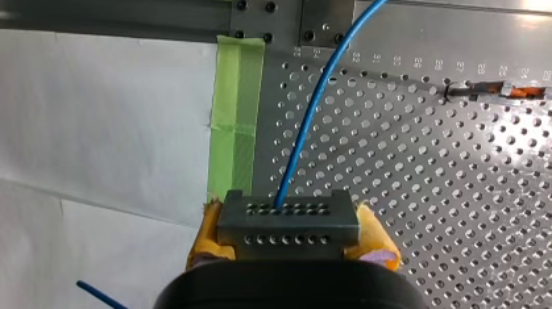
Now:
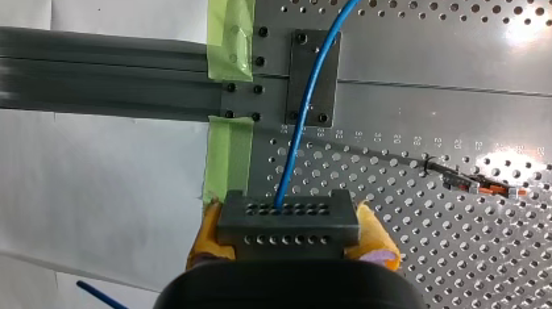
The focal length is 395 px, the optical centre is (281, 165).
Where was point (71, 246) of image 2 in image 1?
[77, 174]
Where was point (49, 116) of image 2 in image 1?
[50, 36]
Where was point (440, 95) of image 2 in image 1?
[466, 15]
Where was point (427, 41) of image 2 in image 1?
out of view
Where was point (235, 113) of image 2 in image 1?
[245, 33]
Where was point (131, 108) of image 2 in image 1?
[135, 28]
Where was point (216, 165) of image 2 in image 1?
[225, 90]
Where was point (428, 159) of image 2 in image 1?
[449, 85]
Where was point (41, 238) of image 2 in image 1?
[46, 166]
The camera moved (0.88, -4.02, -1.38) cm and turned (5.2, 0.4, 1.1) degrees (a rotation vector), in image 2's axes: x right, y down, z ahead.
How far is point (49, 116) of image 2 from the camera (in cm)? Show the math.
Match in image 1: (50, 36)
Lens distortion: small
With the camera's turn undone = (50, 36) rotated by (-5.2, -0.4, -1.1) degrees = (50, 79)
Disparity in y = 79 - 116 = -37 px
Pixels from centre = 79 - 165 = -86 px
Depth = (focal length * move down - pixels from centre * move ahead) / disparity = (395 * (-4.02) - (-86) * (-1.38)) / (-37) = (-1587.9 - 118.68) / (-37) = -1706.58 / (-37) = 46.1 cm
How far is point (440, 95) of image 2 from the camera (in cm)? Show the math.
Match in image 1: (466, 15)
Lens distortion: small
With the camera's turn undone = (466, 15) rotated by (-5.2, -0.4, -1.1) degrees = (455, 52)
Disparity in y = 52 - 95 = -43 px
Pixels from centre = 52 - 165 = -113 px
Depth = (focal length * move down - pixels from centre * move ahead) / disparity = (395 * (-4.02) - (-113) * (-1.38)) / (-43) = (-1587.9 - 155.94) / (-43) = -1743.84 / (-43) = 40.6 cm
